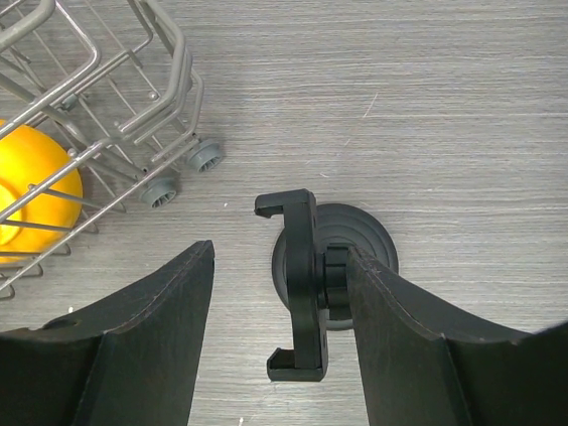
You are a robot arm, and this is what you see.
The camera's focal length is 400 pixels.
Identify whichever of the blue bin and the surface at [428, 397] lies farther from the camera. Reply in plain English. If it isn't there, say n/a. n/a
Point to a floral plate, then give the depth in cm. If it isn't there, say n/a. n/a
From where this photo was taken, how far away is the surface at [438, 63]? Measure in cm. Round it. Reply in plain English. I'd say 37 cm.
Locate the phone stand and estimate the distance from the camera (cm). If it isn't there, say n/a. [303, 278], 16 cm
